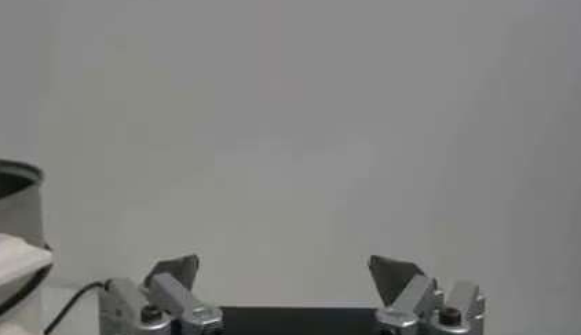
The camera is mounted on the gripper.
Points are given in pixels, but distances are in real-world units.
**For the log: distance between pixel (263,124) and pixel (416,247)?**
About 235 mm.

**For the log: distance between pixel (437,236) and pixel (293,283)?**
About 186 mm.

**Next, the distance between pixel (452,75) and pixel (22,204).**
About 436 mm.

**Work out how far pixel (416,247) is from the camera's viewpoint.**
About 548 mm.

